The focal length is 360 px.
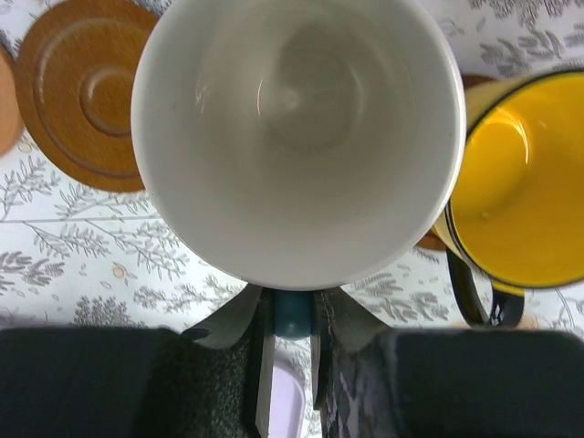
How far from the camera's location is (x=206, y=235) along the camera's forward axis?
100 millimetres

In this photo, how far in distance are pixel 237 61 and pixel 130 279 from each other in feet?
0.64

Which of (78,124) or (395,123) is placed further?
(78,124)

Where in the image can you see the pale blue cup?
[297, 137]

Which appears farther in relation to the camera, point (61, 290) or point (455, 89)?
point (61, 290)

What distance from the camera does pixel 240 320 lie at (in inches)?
3.27

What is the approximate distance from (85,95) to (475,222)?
247mm

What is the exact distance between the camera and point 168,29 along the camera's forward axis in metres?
0.08

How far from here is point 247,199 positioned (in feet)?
0.39

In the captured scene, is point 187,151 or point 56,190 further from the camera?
point 56,190

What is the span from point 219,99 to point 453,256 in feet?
0.54

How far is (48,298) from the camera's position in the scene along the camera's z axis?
0.26 meters

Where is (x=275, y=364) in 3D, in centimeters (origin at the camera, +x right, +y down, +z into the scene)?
(-1.5, 10.5, 26.5)

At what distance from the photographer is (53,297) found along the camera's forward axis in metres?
0.26

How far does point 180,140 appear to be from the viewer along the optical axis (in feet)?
0.32

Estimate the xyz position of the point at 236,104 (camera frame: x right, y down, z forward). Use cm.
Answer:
(-2.1, -4.2, 12.5)

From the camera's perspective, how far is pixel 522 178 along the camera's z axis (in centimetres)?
21.3

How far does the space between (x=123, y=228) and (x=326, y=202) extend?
17.4 cm
